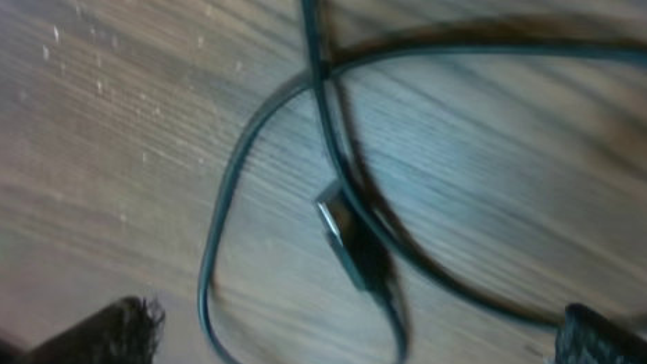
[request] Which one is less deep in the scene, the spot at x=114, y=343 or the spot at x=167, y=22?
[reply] the spot at x=114, y=343
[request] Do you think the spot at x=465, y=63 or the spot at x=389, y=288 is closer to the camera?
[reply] the spot at x=465, y=63
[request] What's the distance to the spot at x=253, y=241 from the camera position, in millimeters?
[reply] 176 mm
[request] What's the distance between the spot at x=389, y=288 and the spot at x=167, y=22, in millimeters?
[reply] 114 mm
